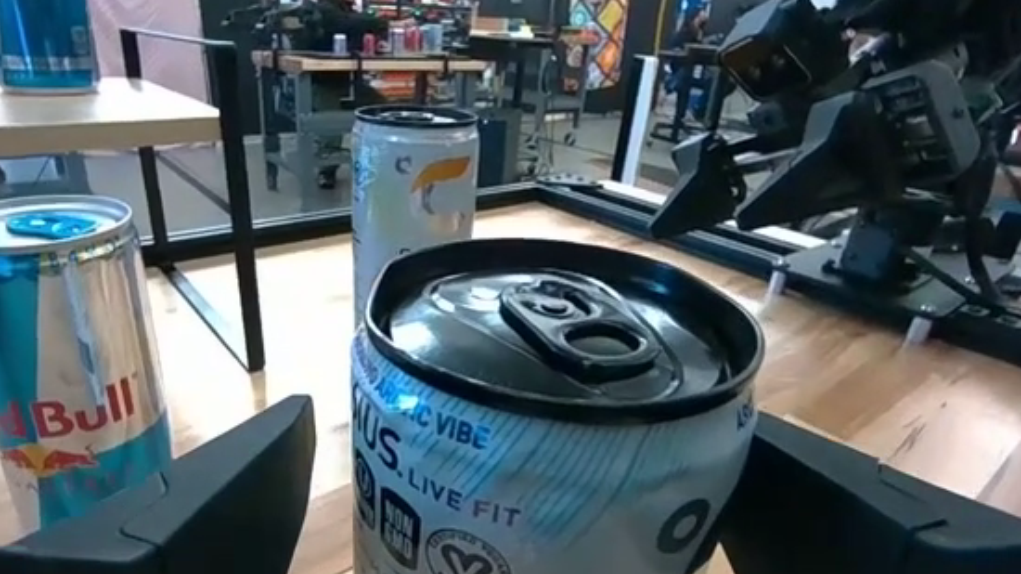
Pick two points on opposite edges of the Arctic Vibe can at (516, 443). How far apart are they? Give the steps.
Actual size ~ 5.3 cm
Edges: (353, 443), (750, 443)
Size in the image = 750 - 353 = 397 px
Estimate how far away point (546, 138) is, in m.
4.92
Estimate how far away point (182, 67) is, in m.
4.78
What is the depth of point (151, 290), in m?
0.47
